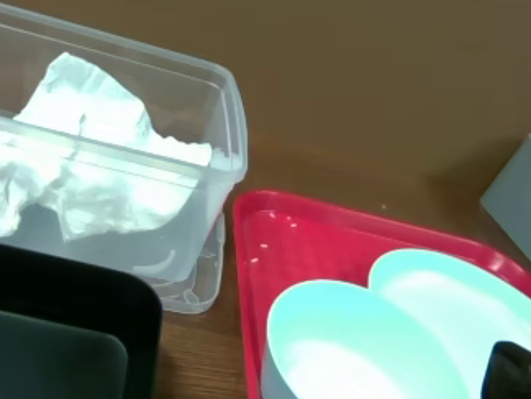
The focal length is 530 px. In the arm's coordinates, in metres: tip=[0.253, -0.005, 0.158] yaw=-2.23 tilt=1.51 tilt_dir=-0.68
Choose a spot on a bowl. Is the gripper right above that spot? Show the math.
Bowl: at (366, 398)
Spot straight below the gripper: below the picture
Offset right in the picture: about 0.141 m
Offset up in the picture: about 0.152 m
Picture right, in the arm's axes = (cos(yaw), sin(yaw)) = (cos(-2.23), sin(-2.23)) = (-0.612, -0.790)
Picture up, in the arm's axes = (-sin(yaw), cos(yaw)) = (0.790, -0.612)
Move = offset right * picture right + offset up * picture up = 0.141 * (-0.612, -0.790) + 0.152 * (0.790, -0.612) = (0.034, -0.204) m
New position = tip + move = (0.253, -0.005) + (0.034, -0.204) = (0.287, -0.209) m
Distance to move = sqrt(0.034^2 + (-0.204)^2) = 0.207 m
Lined up (within 0.02 m)? 0.207 >= 0.02, so no
